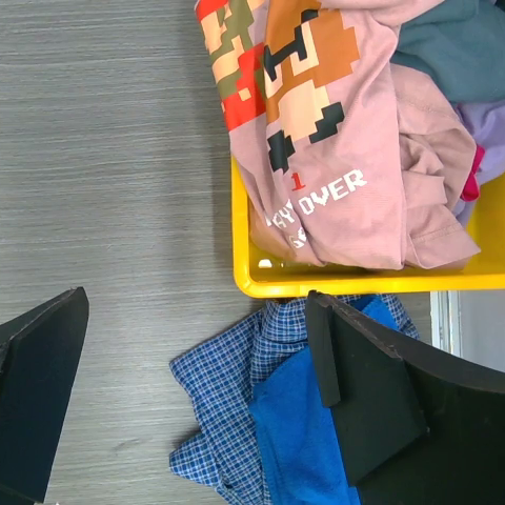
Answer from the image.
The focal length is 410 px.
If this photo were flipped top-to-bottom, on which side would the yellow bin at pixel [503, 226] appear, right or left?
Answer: right
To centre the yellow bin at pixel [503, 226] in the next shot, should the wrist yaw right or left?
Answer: right
